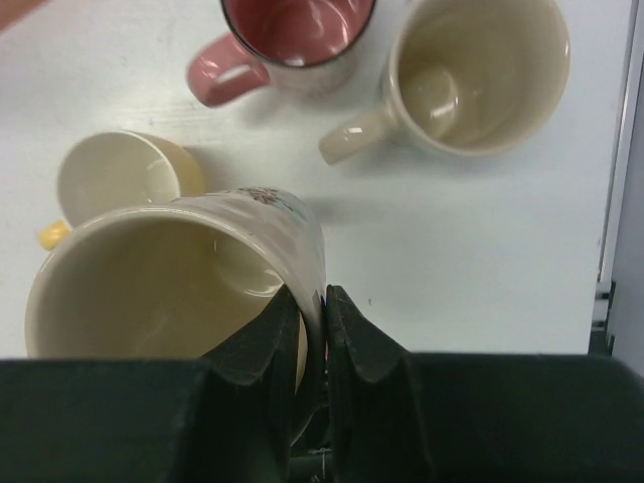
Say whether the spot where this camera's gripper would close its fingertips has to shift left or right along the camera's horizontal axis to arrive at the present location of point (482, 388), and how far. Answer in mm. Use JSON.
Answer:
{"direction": "right", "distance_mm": 16}

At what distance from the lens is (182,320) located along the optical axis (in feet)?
0.63

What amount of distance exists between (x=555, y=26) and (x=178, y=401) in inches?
9.50

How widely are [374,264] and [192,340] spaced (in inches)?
8.16

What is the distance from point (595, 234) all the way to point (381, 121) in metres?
0.26

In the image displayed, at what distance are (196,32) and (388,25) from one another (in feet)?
0.52

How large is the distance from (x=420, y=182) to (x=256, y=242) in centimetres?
26.5

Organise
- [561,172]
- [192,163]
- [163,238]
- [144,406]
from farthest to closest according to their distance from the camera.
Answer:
[561,172] → [192,163] → [163,238] → [144,406]

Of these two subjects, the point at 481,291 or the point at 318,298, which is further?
the point at 481,291

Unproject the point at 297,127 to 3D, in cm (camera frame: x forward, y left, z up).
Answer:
(33.8, 1.9, 9.6)

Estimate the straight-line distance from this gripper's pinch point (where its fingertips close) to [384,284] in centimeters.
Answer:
22.6

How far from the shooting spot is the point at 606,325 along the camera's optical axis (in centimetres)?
38.2

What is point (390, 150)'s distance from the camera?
34.2 centimetres

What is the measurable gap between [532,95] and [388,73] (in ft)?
0.28

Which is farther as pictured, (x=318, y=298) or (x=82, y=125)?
(x=82, y=125)

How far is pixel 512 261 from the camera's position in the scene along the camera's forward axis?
360 mm

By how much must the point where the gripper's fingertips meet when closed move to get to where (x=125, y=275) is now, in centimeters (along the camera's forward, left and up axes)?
(0.4, 7.3, 0.5)

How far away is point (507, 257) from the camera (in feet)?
1.18

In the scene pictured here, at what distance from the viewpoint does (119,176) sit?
298 mm

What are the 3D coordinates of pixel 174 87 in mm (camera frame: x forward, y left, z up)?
(332, 122, 129)

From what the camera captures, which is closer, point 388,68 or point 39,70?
point 388,68

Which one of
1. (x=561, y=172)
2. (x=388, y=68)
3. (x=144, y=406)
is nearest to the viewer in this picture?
(x=144, y=406)

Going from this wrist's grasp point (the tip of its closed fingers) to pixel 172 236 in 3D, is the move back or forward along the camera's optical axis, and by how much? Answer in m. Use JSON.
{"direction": "forward", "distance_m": 0.034}

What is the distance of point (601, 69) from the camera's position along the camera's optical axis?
32.8cm

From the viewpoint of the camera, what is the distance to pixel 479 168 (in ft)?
1.13

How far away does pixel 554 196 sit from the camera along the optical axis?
348mm

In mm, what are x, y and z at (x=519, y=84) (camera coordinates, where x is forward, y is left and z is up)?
(232, -118, 93)
